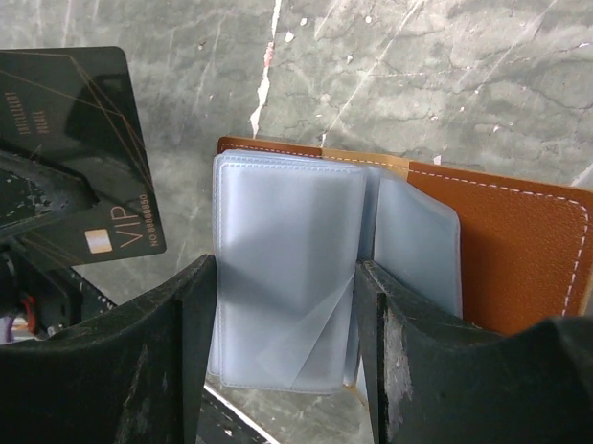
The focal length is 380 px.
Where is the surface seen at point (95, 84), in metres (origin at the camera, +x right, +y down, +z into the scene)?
(-0.070, -0.048, 0.131)

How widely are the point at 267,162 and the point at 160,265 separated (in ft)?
0.439

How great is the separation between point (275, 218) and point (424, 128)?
0.063 metres

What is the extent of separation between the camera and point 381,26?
135mm

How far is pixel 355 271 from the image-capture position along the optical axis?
0.448 feet

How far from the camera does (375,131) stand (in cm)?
14.3

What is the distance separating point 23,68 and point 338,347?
14.9cm

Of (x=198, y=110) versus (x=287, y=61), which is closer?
(x=287, y=61)

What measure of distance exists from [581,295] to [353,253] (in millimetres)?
71

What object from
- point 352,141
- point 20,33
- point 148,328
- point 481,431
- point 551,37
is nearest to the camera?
point 481,431

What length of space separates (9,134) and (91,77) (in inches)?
1.42

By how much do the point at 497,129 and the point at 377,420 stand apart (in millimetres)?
97

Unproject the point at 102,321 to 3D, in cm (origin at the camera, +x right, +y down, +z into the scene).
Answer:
(-4.5, 2.3, 8.8)

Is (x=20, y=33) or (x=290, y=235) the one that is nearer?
(x=290, y=235)

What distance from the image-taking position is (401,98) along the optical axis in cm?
13.5

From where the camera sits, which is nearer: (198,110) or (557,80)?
(557,80)

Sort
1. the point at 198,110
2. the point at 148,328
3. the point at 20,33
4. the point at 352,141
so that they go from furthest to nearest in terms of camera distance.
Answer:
the point at 20,33
the point at 198,110
the point at 352,141
the point at 148,328

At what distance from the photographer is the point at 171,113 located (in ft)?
0.678

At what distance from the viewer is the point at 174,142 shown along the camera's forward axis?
20.8 centimetres

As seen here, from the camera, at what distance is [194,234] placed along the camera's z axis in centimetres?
21.2

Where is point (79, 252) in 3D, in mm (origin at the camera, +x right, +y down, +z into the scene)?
(-91, 13, 160)

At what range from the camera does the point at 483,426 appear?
50 mm

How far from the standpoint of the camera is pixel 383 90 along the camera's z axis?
0.138m
